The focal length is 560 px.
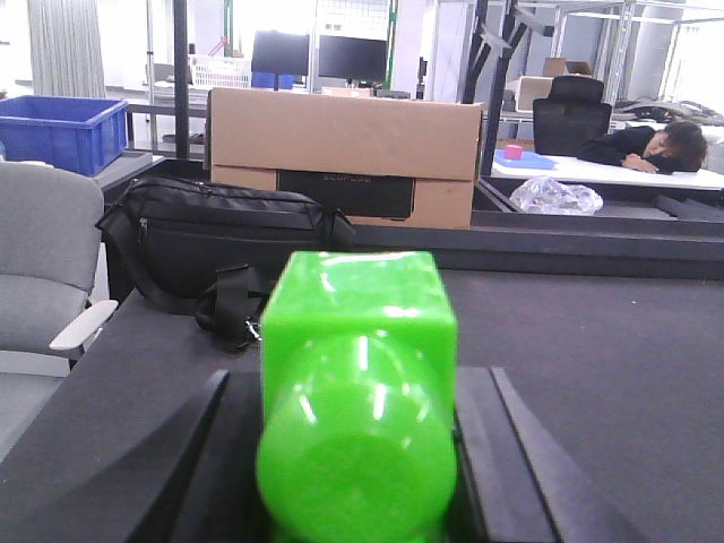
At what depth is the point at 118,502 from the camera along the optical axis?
0.068 metres

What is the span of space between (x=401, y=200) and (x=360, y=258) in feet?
2.846

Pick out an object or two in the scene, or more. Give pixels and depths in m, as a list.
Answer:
- grey chair (40,259): 1.166 m
- green block (355,328): 0.084 m
- blue bin (57,131): 1.416 m
- cardboard box (339,140): 0.930 m

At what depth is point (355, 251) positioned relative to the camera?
37.40 inches

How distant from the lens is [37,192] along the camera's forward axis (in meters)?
1.154

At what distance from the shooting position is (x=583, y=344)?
76.1 cm

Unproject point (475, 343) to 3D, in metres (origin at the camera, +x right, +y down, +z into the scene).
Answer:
(0.167, 0.129, 0.742)

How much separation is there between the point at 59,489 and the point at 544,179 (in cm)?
165.2

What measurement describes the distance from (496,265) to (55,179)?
2.919ft

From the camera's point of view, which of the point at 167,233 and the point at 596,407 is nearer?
the point at 596,407

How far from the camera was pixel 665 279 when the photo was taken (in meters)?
1.008

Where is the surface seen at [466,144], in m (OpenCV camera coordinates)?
(0.198, -0.173, 0.949)

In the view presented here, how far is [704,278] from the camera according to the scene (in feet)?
3.362

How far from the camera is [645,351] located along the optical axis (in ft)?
2.475

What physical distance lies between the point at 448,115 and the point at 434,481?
90.8cm

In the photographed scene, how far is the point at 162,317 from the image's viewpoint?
0.761 meters

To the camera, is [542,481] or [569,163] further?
[569,163]

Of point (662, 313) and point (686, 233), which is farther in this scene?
point (686, 233)
